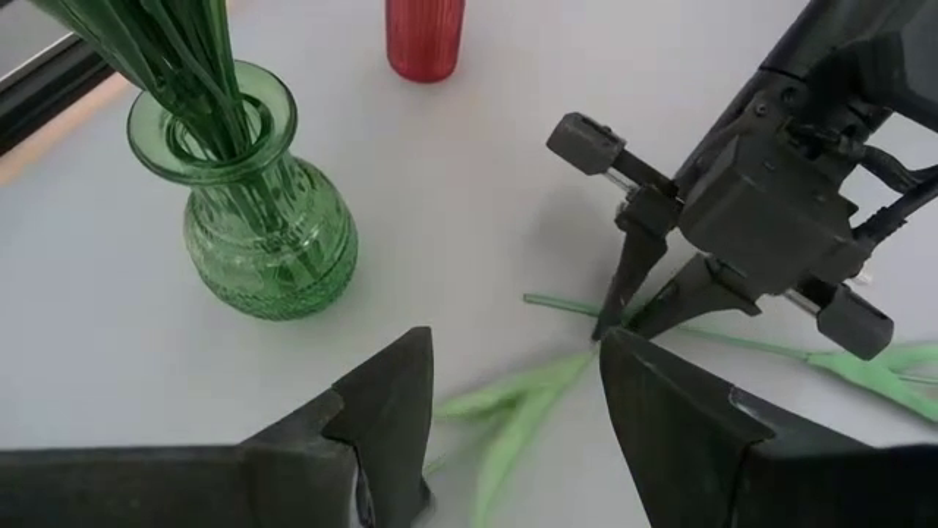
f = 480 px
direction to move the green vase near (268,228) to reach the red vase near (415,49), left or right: right
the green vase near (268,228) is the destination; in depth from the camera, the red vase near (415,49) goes closer
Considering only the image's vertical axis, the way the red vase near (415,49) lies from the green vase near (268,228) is up.
